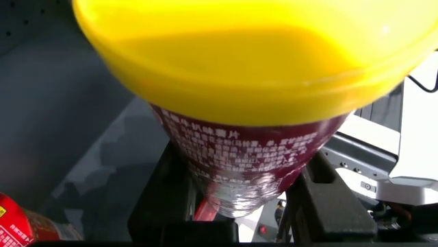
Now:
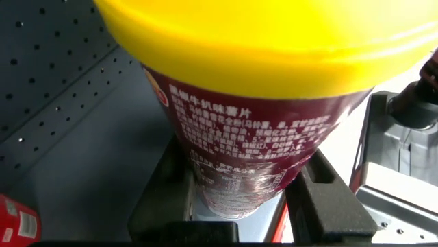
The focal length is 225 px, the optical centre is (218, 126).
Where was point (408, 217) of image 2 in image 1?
[365, 157]
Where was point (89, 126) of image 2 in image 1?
[35, 42]
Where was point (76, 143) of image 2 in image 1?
[19, 57]
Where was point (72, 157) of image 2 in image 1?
[14, 71]
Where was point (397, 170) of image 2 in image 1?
[360, 115]
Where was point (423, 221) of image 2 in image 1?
[377, 161]
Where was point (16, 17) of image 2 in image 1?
out of view
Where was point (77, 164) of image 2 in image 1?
[20, 78]
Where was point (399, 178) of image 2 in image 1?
[360, 122]
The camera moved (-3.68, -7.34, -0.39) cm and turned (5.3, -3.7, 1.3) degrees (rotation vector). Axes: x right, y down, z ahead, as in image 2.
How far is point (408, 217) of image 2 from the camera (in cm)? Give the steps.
Same point in image 1: (365, 157)
Lens distortion: small
With the camera's turn undone = (365, 157) rotated by (-5.3, 3.7, -1.3) degrees = (390, 177)
Shift in y = 177 − 217 = -40 px
Pixels from centre = 177 − 126 = 51 px
Depth = (focal length × move down − pixels from centre × move ahead) / shift = (225 × (-7.34) − 51 × (-0.39)) / (-40) = (-1651.5 − (-19.89)) / (-40) = -1631.61 / (-40) = 40.8 cm
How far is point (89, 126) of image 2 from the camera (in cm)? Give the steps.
Same point in image 1: (35, 42)
Lens distortion: small
With the camera's turn undone = (35, 42) rotated by (-5.3, 3.7, -1.3) degrees = (61, 72)
Shift in y = 72 − 126 = -54 px
Pixels from centre = 72 − 126 = -54 px
Depth = (focal length × move down − pixels from centre × move ahead) / shift = (225 × (-7.34) − (-54) × (-0.39)) / (-54) = (-1651.5 − 21.06) / (-54) = -1672.56 / (-54) = 31.0 cm
